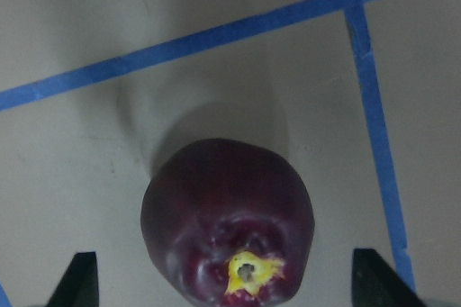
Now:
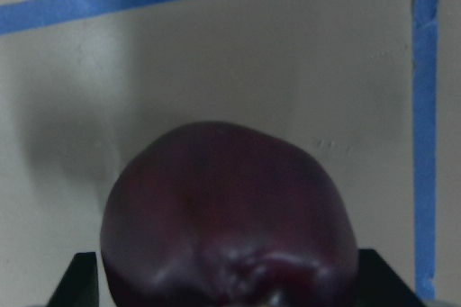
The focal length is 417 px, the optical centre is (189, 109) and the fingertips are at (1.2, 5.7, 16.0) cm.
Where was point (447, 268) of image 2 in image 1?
[417, 239]
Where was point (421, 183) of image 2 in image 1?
[383, 172]
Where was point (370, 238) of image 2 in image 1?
[350, 218]
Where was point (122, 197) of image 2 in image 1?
[151, 195]
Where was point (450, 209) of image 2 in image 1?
[411, 191]
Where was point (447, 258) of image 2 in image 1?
[416, 231]
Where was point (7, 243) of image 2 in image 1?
[75, 238]
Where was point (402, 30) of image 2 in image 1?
[346, 61]
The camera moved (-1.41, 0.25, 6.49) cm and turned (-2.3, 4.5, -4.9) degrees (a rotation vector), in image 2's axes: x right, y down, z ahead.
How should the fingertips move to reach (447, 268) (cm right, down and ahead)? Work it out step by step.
Same point in image 1: (417, 239)
Lens distortion: small
Corrected for the turn = (417, 239) rotated by (2.3, -4.5, 4.9) degrees = (363, 233)
Shift in x = 363 − 447 = -84 px
Pixels from centre = 363 − 189 = 174 px
Depth = (focal length × move right − pixels from centre × move ahead) / shift = (417 × (-1.41) − 174 × 6.49) / (-84) = (-587.97 − 1129.26) / (-84) = -1717.23 / (-84) = 20.4 cm
Right of the camera = (x − centre x) × depth / focal length = (447 − 189) × 20.4 / 417 = 12.6 cm
Down from the camera = (y − centre y) × depth / focal length = (268 − 109) × 20.4 / 417 = 7.8 cm
Offset = (right, down, depth) − fingertips = (12.6, 7.8, 20.4) − (1.2, 5.7, 16.0) = (11.4, 2.1, 4.4) cm
Between the fingers? no
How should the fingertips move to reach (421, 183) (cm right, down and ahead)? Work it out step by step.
Same point in image 1: (383, 172)
Lens distortion: small
Corrected for the turn = (383, 172) rotated by (2.3, -4.5, 4.9) degrees = (338, 168)
Shift in x = 338 − 421 = -83 px
Pixels from centre = 338 − 189 = 149 px
Depth = (focal length × move right − pixels from centre × move ahead) / shift = (417 × (-1.41) − 149 × 6.49) / (-83) = (-587.97 − 967.01) / (-83) = -1554.98 / (-83) = 18.7 cm
Right of the camera = (x − centre x) × depth / focal length = (421 − 189) × 18.7 / 417 = 10.4 cm
Down from the camera = (y − centre y) × depth / focal length = (183 − 109) × 18.7 / 417 = 3.3 cm
Offset = (right, down, depth) − fingertips = (10.4, 3.3, 18.7) − (1.2, 5.7, 16.0) = (9.2, -2.4, 2.7) cm
Between the fingers? no
